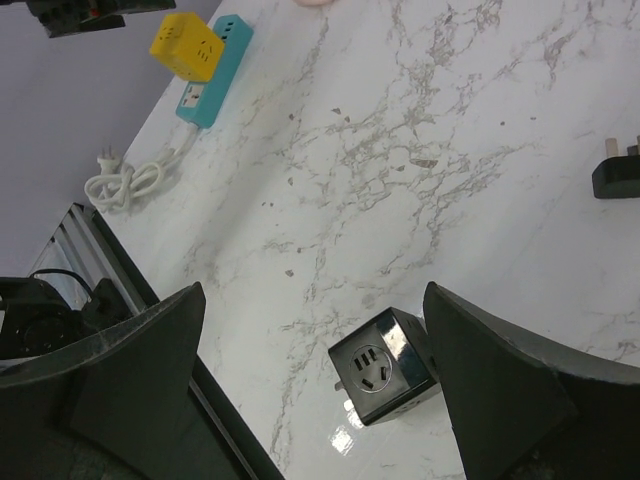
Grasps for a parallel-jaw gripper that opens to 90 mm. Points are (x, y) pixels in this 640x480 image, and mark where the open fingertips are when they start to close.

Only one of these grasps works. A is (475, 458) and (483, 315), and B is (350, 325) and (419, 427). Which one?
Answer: B

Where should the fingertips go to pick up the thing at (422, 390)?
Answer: [[366, 317], [431, 418]]

